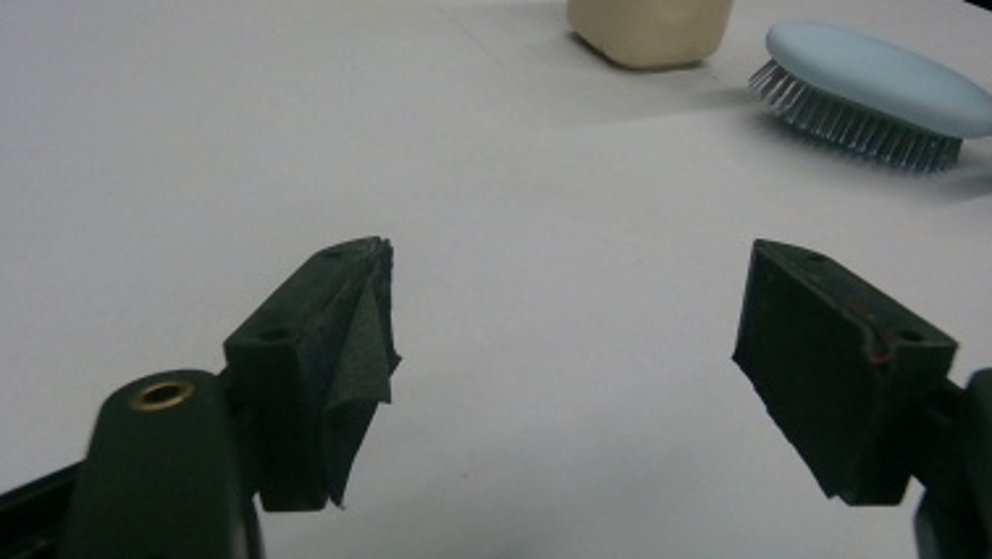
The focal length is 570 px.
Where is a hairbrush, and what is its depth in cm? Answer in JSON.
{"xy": [875, 82], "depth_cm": 27.6}
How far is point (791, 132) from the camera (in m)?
0.308
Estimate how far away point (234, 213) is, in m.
0.203
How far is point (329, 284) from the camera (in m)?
0.089
